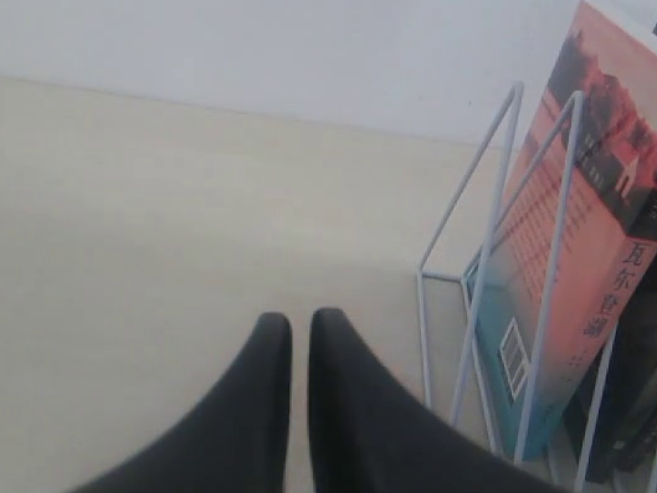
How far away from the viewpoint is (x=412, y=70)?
0.650m

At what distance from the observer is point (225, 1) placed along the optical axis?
61.9 cm

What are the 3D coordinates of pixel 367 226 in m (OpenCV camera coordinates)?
(0.033, -0.017, 0.519)

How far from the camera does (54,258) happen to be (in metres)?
0.428

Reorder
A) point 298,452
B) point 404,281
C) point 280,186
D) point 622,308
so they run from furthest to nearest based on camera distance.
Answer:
1. point 280,186
2. point 404,281
3. point 298,452
4. point 622,308

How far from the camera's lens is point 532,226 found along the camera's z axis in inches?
14.75

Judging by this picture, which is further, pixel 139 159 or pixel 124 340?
pixel 139 159

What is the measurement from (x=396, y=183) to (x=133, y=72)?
1.060 ft

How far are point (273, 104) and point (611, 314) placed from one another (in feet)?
1.567

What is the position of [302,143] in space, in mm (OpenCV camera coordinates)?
(-28, -109, 641)

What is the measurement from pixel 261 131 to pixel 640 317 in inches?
17.30

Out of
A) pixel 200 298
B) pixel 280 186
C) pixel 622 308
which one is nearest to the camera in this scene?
pixel 622 308

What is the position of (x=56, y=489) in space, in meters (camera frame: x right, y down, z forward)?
(-0.128, 0.114, 0.291)

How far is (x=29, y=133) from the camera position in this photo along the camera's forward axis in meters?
0.577

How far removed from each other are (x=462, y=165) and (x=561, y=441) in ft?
1.138

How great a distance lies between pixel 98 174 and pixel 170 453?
1.660ft

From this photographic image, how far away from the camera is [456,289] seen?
1.524 ft

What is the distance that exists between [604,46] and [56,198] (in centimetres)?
40.7

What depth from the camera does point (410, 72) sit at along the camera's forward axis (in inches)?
25.65

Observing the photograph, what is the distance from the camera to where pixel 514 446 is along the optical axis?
13.37 inches

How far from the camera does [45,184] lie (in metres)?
0.506

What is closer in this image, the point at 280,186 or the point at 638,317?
the point at 638,317

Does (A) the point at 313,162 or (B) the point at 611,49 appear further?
(A) the point at 313,162
